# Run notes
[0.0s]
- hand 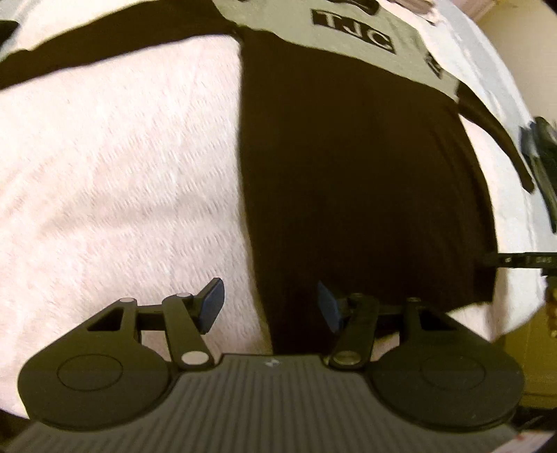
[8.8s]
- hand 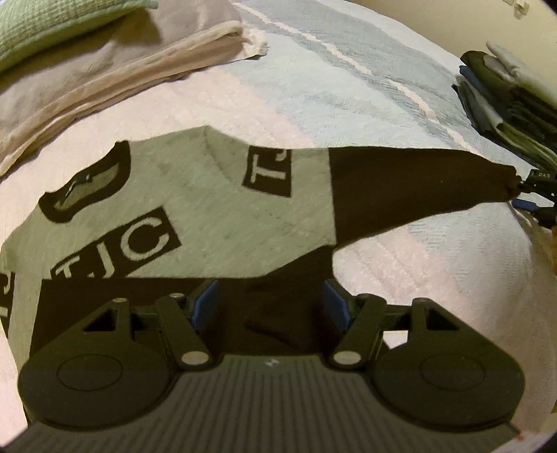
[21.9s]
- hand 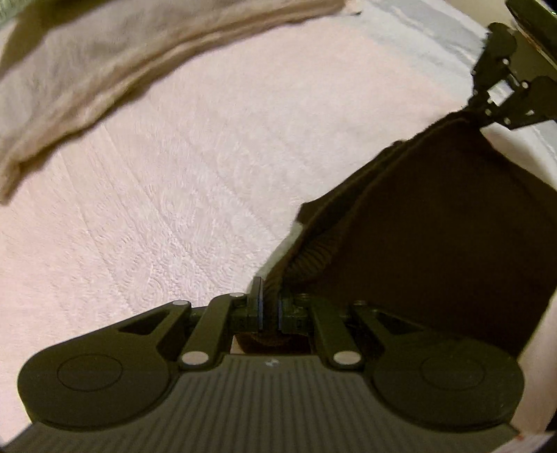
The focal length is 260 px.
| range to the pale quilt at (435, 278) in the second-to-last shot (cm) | 22.1 |
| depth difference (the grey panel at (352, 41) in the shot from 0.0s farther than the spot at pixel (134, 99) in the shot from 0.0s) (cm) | 11.1 |
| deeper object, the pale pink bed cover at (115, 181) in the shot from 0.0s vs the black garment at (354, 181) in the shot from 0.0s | black garment |
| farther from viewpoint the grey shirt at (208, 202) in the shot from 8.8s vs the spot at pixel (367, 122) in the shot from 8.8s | spot at pixel (367, 122) in the shot from 8.8s |
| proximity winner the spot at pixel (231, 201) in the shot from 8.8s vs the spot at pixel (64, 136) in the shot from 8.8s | spot at pixel (231, 201) in the shot from 8.8s |
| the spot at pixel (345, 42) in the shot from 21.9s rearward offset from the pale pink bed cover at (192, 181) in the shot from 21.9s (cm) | 11.1 |
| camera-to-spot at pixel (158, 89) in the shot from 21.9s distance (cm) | 27.9 |
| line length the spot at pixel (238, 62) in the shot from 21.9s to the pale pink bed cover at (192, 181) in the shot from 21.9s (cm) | 20.2 |
